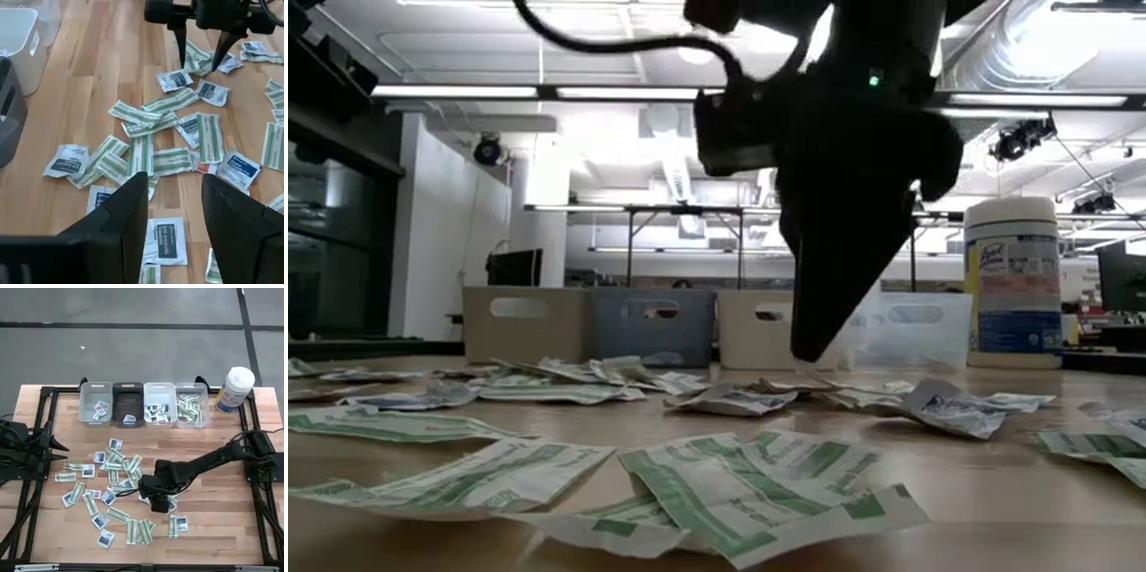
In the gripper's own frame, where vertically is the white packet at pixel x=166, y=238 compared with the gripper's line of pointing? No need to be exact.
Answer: A correction of 14 cm down.
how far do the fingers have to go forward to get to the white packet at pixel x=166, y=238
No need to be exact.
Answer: Around 13 cm forward.
